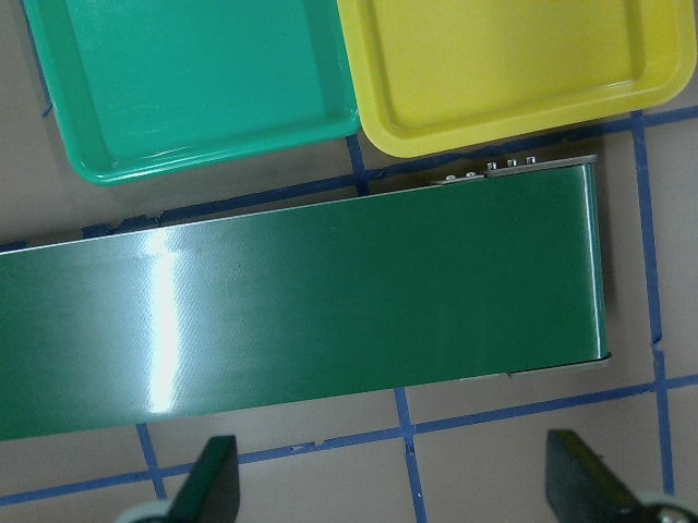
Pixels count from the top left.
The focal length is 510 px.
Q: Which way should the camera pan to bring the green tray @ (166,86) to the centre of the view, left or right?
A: left
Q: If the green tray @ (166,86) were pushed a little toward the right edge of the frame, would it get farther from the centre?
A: no
